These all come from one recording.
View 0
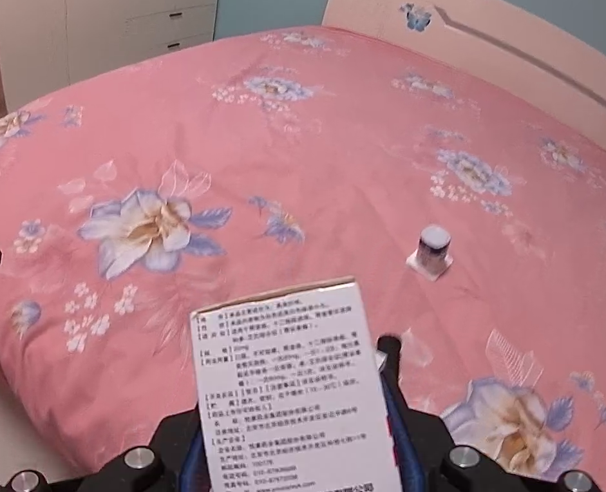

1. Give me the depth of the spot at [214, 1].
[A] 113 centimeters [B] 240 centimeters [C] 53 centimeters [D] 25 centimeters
[B] 240 centimeters
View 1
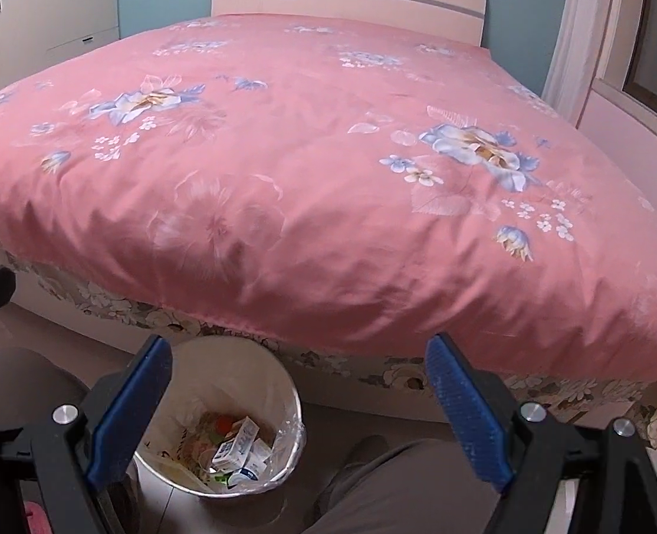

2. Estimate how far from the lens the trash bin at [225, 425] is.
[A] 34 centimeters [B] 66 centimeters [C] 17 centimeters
[B] 66 centimeters
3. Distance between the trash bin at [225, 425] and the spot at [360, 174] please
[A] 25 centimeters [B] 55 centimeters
[B] 55 centimeters
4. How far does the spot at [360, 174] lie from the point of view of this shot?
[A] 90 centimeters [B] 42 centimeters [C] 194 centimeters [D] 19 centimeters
[B] 42 centimeters
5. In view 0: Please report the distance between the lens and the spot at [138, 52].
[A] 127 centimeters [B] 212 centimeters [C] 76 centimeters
[B] 212 centimeters
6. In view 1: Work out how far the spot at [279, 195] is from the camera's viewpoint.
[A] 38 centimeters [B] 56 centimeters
[A] 38 centimeters
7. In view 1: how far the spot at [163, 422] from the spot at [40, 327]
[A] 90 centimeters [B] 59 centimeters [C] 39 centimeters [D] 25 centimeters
[B] 59 centimeters
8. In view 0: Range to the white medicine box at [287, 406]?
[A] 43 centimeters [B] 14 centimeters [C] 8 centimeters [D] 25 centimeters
[C] 8 centimeters
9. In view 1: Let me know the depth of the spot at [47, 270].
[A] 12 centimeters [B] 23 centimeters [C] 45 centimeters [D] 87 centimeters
[C] 45 centimeters
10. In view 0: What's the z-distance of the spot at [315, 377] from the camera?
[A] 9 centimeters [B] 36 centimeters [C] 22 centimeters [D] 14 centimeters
[A] 9 centimeters
